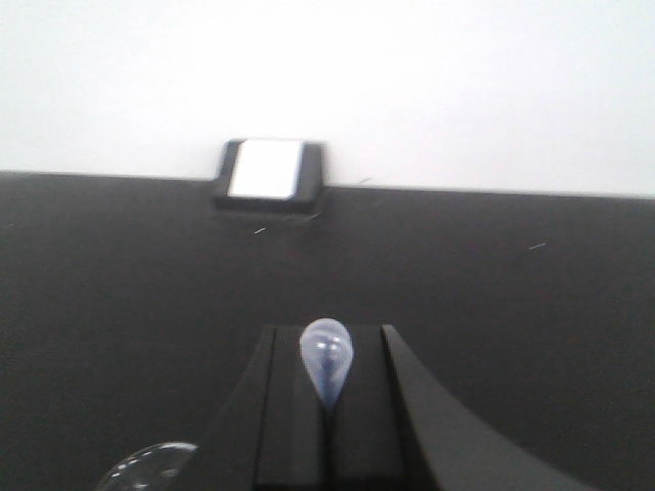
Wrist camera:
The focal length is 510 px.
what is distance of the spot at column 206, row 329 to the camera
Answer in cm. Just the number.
50.9

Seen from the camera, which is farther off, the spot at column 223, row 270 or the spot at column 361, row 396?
spot at column 223, row 270

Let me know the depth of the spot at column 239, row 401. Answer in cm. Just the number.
9.0

